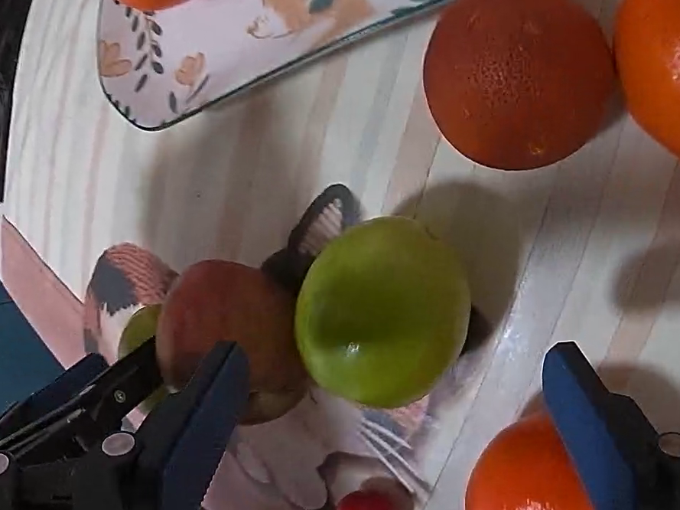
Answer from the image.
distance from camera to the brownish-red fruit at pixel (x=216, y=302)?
It's about 15.8cm away.

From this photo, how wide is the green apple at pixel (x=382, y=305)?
Somewhere near 5.2cm.

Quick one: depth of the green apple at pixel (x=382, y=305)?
13.1cm.

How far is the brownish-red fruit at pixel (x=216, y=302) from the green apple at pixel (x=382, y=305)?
Around 6.5cm.

